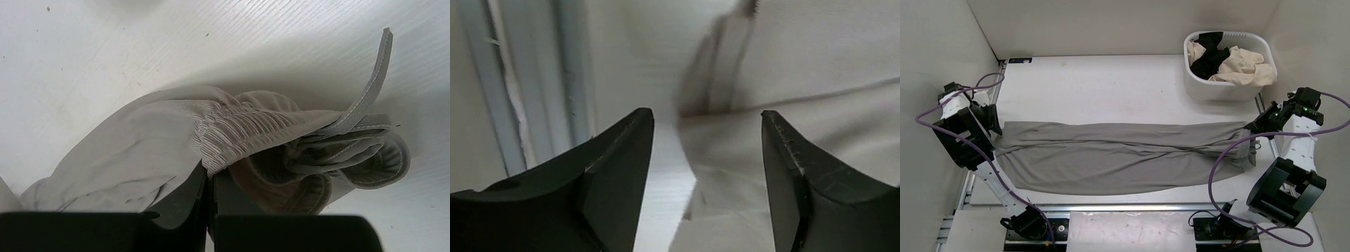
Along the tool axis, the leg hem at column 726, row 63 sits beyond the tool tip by 1.0 in.
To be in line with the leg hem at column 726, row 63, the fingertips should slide 0.3 in right.
